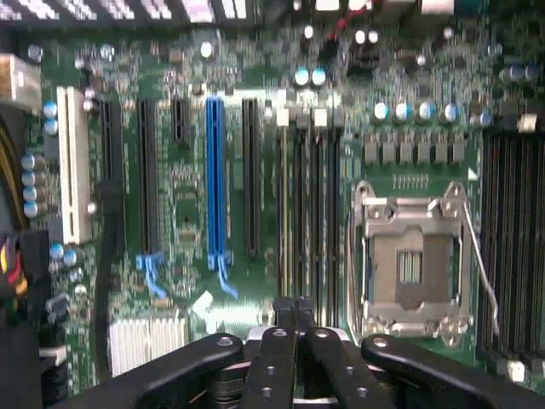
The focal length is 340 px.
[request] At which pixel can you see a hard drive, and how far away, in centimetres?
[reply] I can't see the hard drive here.
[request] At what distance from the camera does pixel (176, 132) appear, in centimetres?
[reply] Approximately 19.1 centimeters.
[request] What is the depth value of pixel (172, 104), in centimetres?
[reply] Approximately 19.0 centimeters.
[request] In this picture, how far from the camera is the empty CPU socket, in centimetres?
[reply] Approximately 20.2 centimeters.
